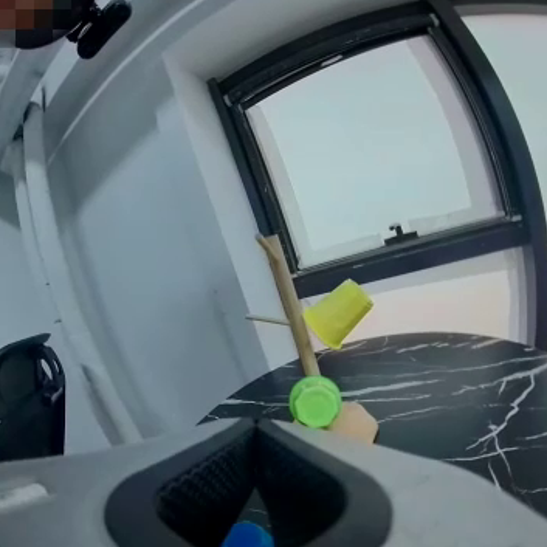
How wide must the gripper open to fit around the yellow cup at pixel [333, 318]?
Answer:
0.056 metres
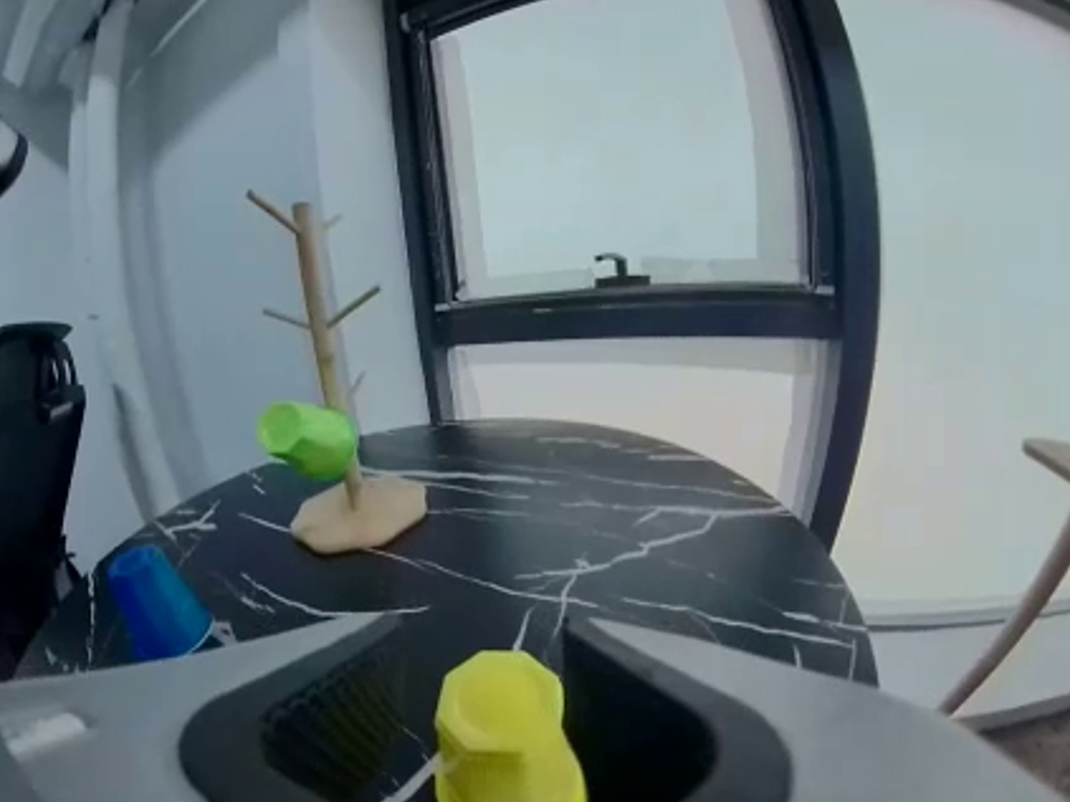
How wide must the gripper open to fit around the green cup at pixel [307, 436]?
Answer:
0.087 metres
